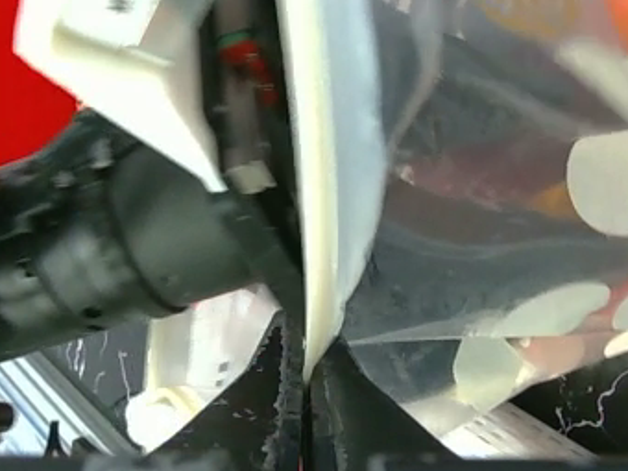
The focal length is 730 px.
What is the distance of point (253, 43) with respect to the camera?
0.533 ft

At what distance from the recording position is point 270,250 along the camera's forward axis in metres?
0.17

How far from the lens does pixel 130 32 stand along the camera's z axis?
0.13 m

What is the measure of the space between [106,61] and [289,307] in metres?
0.08

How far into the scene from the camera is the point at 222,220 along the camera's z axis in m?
0.17

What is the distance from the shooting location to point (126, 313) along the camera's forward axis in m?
0.20

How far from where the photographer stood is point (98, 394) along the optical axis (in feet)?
2.15

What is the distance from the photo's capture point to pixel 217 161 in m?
0.16

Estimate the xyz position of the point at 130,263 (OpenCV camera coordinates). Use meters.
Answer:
(-0.047, 0.007, 0.186)

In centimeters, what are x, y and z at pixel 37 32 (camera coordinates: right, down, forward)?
(-4.8, -3.6, 12.6)

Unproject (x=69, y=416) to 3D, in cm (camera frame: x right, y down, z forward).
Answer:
(-23.4, 17.3, 69.1)

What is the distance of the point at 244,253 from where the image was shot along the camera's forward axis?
0.572ft

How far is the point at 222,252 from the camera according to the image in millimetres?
181
